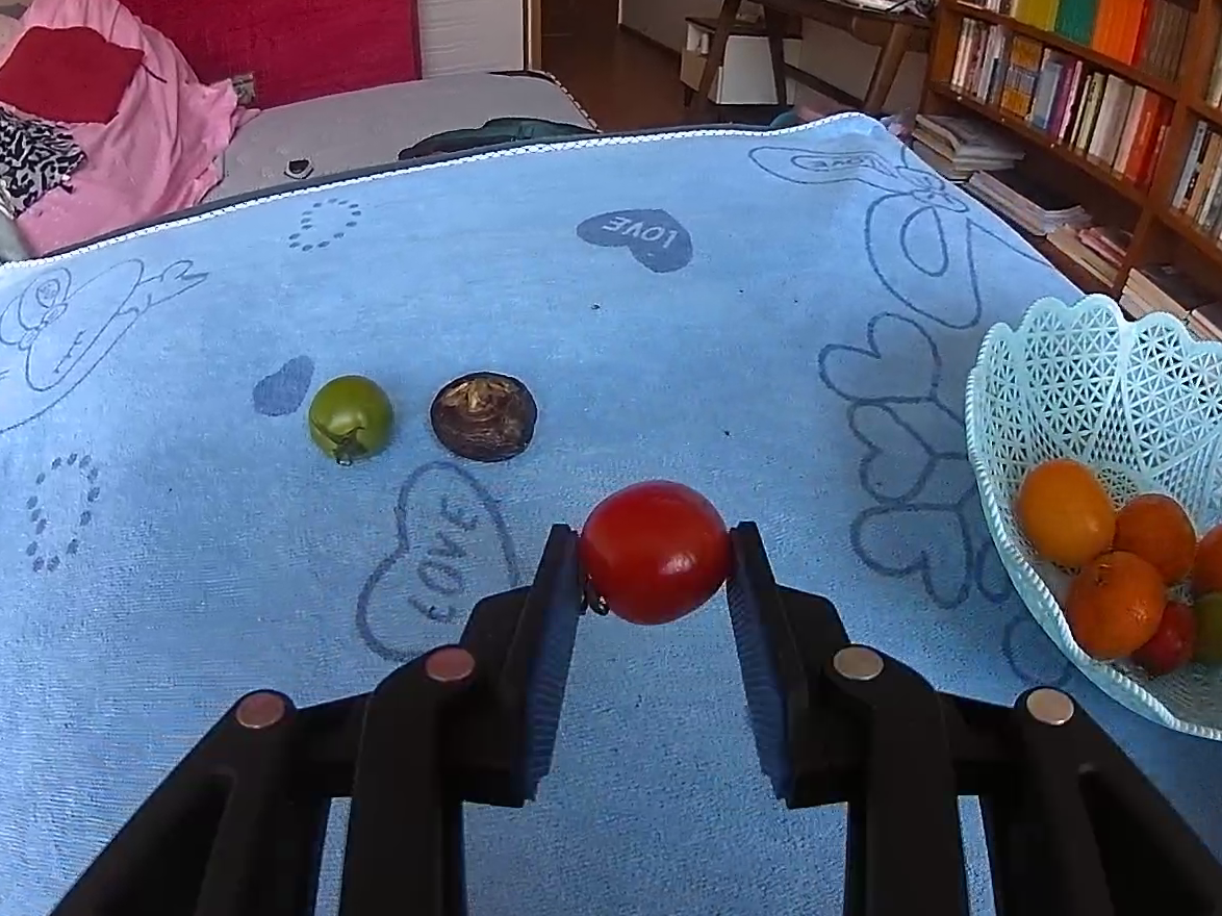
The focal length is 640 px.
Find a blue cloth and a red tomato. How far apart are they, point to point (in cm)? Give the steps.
Blue cloth: at (171, 483), depth ≈ 21.1 cm
Red tomato: at (657, 544), depth ≈ 11.2 cm
Difference in the image plane ≈ 20.4 cm
Depth difference = 21.1 − 11.2 = 9.9 cm
Total distance = √(difference in the image plane² + depth difference²) = √(20.4² + 9.9²) = 22.7 cm
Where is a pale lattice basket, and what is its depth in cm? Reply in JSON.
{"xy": [1148, 403], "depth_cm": 24.8}
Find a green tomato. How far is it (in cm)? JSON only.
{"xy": [350, 417], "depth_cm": 22.3}
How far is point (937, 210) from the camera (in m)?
0.428
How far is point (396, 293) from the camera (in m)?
0.320
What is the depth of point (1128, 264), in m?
1.113
